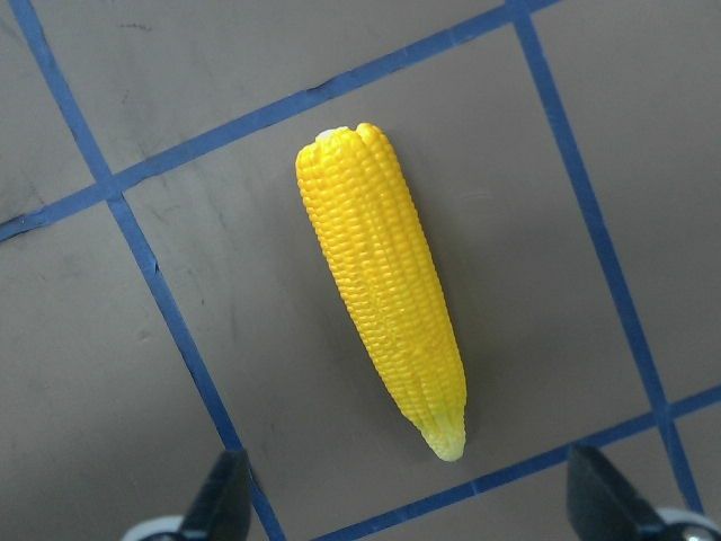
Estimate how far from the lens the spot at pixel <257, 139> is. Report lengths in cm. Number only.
28.3
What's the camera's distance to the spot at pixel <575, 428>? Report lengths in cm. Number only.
30.3
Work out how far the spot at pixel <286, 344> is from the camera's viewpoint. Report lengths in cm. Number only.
29.9
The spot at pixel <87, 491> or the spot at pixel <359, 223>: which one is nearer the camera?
spot at pixel <359, 223>
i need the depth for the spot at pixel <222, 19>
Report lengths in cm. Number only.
27.5
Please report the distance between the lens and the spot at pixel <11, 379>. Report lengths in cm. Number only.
30.4
